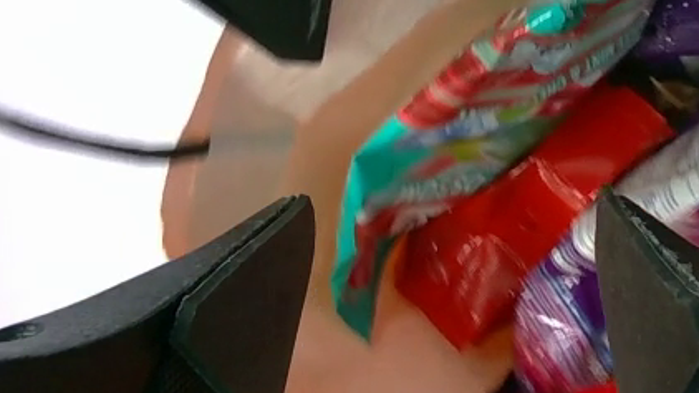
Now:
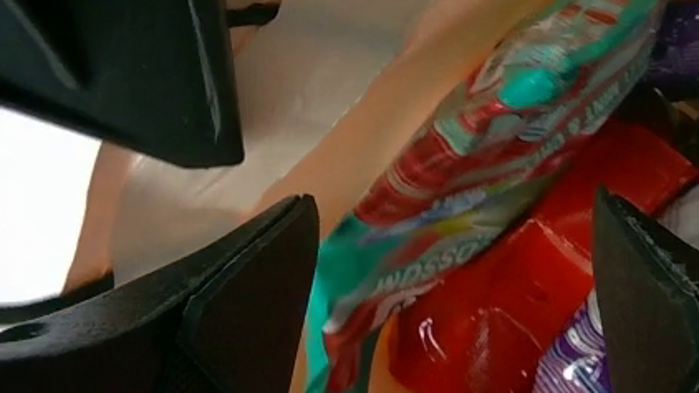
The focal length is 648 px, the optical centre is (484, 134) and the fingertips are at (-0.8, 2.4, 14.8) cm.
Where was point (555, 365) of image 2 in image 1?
[539, 283]
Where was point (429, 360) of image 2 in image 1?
[431, 279]
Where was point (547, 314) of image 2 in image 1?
[536, 241]
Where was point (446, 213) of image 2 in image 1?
[465, 133]
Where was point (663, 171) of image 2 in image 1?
[644, 126]
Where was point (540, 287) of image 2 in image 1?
[532, 218]
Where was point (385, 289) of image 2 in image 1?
[406, 198]
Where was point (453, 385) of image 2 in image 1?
[449, 300]
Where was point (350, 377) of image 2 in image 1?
[365, 278]
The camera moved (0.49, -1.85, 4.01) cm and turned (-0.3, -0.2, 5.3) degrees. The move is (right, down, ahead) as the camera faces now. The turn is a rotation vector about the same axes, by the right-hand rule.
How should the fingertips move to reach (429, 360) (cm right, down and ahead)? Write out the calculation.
Match in image 1: (431, 279)
Lens distortion: small
Without the rotation = (431, 279) rotated by (0.3, 0.2, -5.3) degrees = (447, 280)
Parallax in y = 280 - 360 = -80 px
Pixels from centre = 280 - 134 = 146 px
Depth = (focal length * move down - pixels from centre * move ahead) / parallax = (648 * (-1.85) - 146 * 4.01) / (-80) = (-1198.8 - 585.46) / (-80) = -1784.26 / (-80) = 22.3 cm
Right of the camera = (x - centre x) * depth / focal length = (429 - 484) * 22.3 / 648 = -1.9 cm
Down from the camera = (y - centre y) * depth / focal length = (360 - 134) * 22.3 / 648 = 7.8 cm
Offset = (right, down, depth) - fingertips = (-1.9, 7.8, 22.3) - (-0.8, 2.4, 14.8) = (-1.1, 5.4, 7.5) cm
Would the fingertips close on that exact spot? no
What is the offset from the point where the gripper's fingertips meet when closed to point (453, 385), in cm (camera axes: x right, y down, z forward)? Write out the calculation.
Match in image 1: (449, 300)
Lens distortion: small
Without the rotation = (449, 300) rotated by (0.3, 0.2, -5.3) degrees = (467, 299)
Parallax in y = 299 - 385 = -86 px
Pixels from centre = 299 - 134 = 165 px
Depth = (focal length * move down - pixels from centre * move ahead) / parallax = (648 * (-1.85) - 165 * 4.01) / (-86) = (-1198.8 - 661.65) / (-86) = -1860.45 / (-86) = 21.6 cm
Right of the camera = (x - centre x) * depth / focal length = (453 - 484) * 21.6 / 648 = -1.0 cm
Down from the camera = (y - centre y) * depth / focal length = (385 - 134) * 21.6 / 648 = 8.4 cm
Offset = (right, down, depth) - fingertips = (-1.0, 8.4, 21.6) - (-0.8, 2.4, 14.8) = (-0.2, 6.0, 6.8) cm
Would the fingertips close on that exact spot? no
